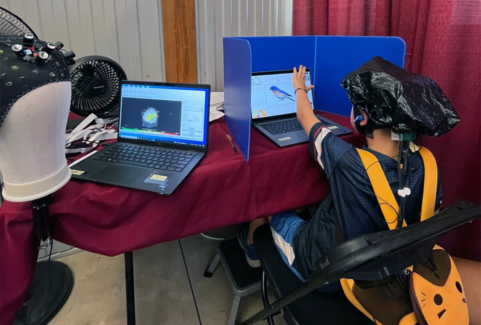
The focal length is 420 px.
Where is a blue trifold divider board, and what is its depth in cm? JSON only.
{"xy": [296, 55], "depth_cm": 180.6}
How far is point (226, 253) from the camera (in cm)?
179.8
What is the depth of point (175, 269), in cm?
190.4
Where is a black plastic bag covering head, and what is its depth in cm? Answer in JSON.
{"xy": [399, 99], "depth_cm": 111.4}
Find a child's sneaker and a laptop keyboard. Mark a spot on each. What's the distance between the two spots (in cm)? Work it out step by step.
Child's sneaker: at (248, 247), depth ≈ 160.8 cm
Laptop keyboard: at (146, 157), depth ≈ 127.6 cm
Difference in the image plane ≈ 46.0 cm
Depth difference = 160.8 - 127.6 = 33.2 cm
Distance = √(difference in the image plane² + depth difference²) = √(46.0² + 33.2²) = 56.7 cm
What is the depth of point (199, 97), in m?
1.336
